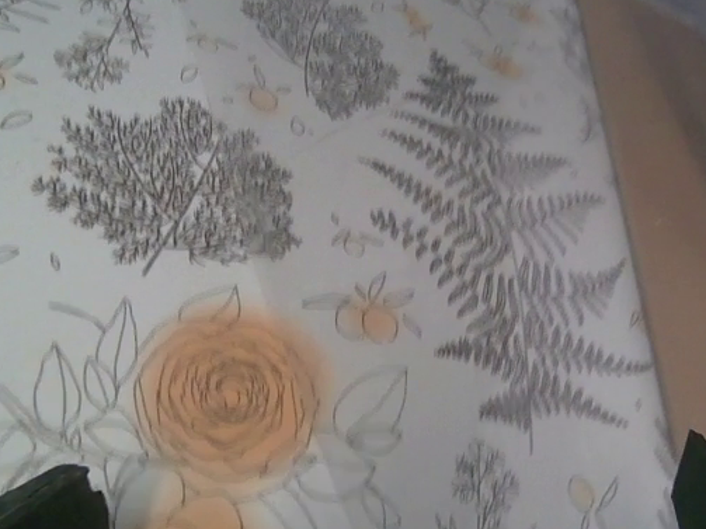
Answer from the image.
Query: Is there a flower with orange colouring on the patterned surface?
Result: Yes, there is.
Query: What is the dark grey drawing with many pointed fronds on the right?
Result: It is a drawing of a fern leaf.
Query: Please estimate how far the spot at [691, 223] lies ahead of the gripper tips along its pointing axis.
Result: 159 mm forward.
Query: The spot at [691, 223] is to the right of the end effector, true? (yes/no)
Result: yes
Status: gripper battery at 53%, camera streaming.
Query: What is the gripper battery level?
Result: 53%
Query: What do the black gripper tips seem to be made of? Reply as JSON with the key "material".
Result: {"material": "plastic or rubber"}
